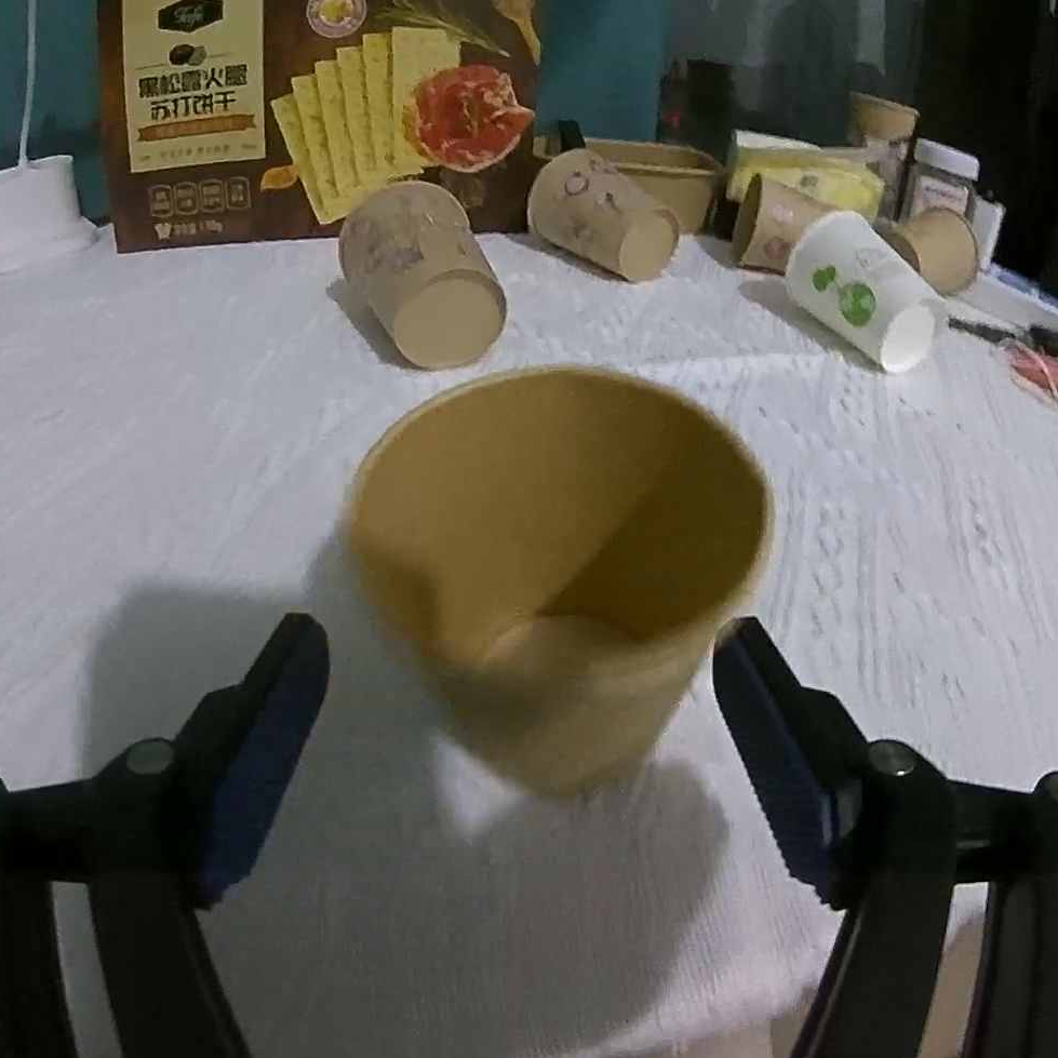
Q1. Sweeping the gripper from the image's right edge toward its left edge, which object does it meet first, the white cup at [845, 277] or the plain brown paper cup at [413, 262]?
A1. the white cup

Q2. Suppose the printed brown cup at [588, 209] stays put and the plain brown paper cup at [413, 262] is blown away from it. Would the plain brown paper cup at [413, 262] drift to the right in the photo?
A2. no

